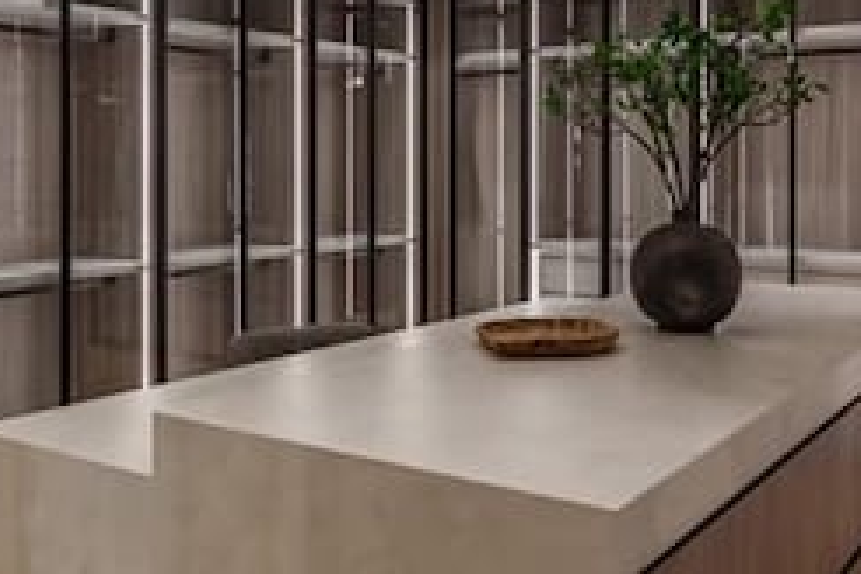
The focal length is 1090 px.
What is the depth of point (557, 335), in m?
2.279
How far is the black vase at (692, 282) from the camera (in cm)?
256.6
